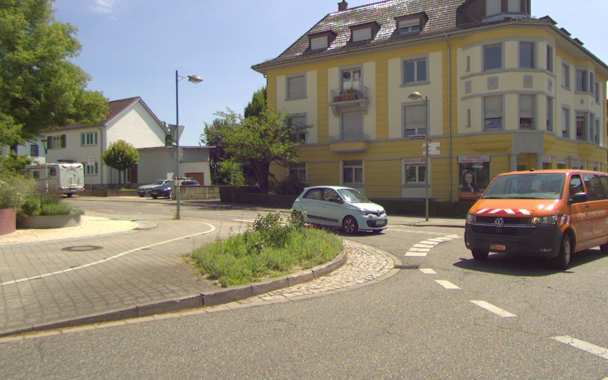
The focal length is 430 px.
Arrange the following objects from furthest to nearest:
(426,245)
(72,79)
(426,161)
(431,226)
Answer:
(426,161)
(72,79)
(431,226)
(426,245)

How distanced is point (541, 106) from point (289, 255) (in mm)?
24250

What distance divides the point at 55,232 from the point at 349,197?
9346 mm

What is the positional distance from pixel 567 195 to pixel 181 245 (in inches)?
316

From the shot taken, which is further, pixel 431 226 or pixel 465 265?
pixel 431 226

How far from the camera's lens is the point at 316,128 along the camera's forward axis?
3248 cm

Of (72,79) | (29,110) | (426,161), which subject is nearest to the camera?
(29,110)

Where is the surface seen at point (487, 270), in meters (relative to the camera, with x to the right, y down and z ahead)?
(3.45, 1.45, 8.23)

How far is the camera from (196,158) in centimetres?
4132

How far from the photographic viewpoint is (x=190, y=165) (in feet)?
137

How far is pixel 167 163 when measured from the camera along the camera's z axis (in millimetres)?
41434

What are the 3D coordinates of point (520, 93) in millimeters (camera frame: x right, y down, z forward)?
(13045, -5579, 26230)

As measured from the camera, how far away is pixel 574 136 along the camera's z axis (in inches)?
1294

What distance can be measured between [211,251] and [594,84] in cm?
4107

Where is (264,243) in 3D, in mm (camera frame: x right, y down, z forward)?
(-763, 986, 8244)

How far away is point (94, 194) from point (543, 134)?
107 ft

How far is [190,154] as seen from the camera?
4429cm

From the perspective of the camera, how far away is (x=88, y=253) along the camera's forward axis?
7921 millimetres

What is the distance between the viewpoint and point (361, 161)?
3105cm

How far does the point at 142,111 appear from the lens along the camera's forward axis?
158 feet

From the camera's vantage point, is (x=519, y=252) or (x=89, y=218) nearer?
(x=519, y=252)

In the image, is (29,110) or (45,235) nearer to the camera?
(45,235)

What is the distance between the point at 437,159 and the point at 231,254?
23.5m
